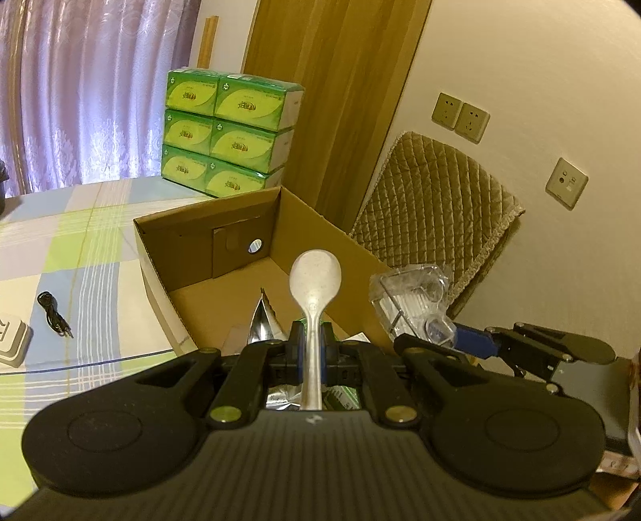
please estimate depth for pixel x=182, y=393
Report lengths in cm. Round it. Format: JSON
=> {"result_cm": 6}
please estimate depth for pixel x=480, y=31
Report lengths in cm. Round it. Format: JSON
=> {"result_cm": 53}
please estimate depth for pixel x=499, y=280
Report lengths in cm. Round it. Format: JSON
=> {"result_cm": 66}
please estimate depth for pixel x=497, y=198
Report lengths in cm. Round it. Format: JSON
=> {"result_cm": 58}
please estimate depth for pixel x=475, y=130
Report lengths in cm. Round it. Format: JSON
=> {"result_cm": 64}
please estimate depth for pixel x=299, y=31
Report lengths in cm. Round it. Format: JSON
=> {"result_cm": 55}
